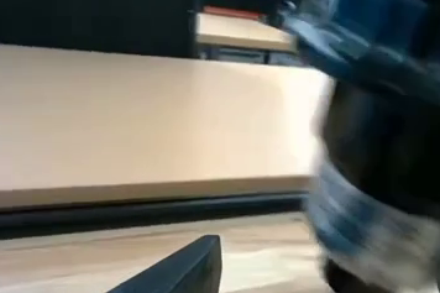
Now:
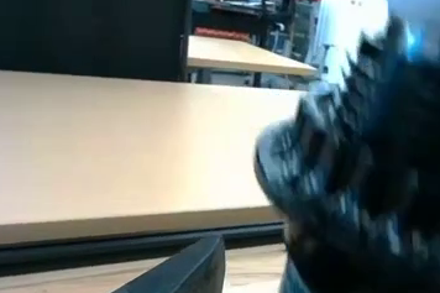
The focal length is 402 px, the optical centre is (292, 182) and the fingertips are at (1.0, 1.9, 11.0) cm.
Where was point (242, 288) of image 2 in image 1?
[254, 254]
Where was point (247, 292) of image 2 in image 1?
[258, 258]
